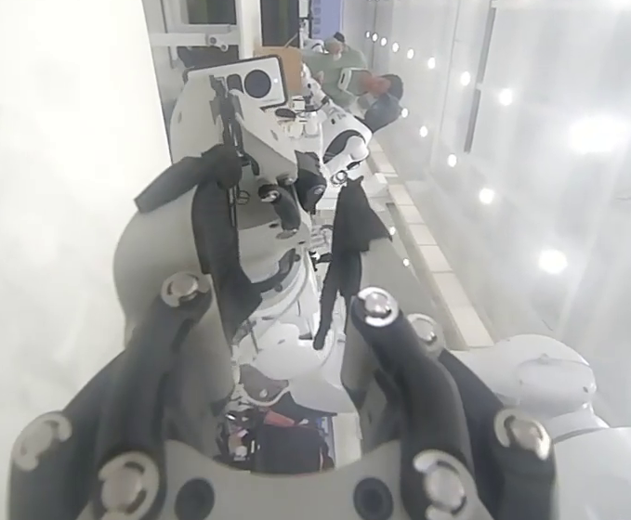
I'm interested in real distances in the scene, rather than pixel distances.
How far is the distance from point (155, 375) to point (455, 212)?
6.681 meters

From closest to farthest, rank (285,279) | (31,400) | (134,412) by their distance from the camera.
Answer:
(134,412)
(285,279)
(31,400)

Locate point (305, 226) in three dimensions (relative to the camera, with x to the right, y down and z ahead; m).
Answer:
(-0.006, -0.020, 0.216)

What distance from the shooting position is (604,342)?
4631mm

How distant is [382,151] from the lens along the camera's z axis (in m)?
7.166

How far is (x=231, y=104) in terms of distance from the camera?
14.5 cm

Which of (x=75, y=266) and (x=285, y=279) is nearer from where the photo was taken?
(x=285, y=279)

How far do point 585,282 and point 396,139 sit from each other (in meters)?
3.587

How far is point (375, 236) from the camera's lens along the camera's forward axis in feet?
0.377

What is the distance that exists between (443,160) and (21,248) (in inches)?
266.14

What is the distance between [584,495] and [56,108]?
1.921 feet

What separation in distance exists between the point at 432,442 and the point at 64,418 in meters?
0.063

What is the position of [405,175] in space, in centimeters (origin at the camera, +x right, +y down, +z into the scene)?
(151.8, -149.6, 699.9)

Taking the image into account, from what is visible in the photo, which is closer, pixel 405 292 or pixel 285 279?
pixel 405 292

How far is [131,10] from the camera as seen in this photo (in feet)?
1.695

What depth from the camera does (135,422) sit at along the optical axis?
7.1 cm

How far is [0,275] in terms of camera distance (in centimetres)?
30.7

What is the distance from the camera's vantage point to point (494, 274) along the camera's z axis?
231.20 inches

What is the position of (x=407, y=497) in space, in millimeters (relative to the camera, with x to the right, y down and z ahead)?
(13, 33, 65)

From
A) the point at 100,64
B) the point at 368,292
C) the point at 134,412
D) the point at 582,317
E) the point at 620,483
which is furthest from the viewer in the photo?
the point at 582,317

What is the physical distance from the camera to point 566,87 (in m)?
4.489

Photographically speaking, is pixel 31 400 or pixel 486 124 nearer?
pixel 31 400

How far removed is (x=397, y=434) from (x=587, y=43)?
17.930ft
